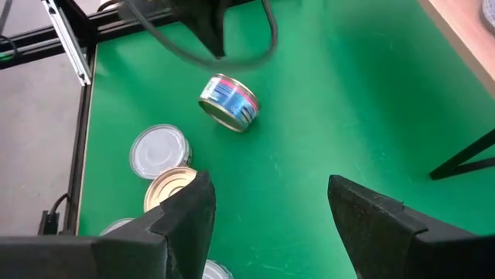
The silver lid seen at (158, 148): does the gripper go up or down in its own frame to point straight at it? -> Go down.
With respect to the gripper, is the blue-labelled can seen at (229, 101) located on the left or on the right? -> left
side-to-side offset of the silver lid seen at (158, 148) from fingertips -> 14.6 cm left, approximately.
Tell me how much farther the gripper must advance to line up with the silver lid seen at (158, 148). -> The silver lid seen at (158, 148): 24.3 cm.
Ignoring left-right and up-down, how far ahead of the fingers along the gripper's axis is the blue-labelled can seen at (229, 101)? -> It's 23.2 cm.
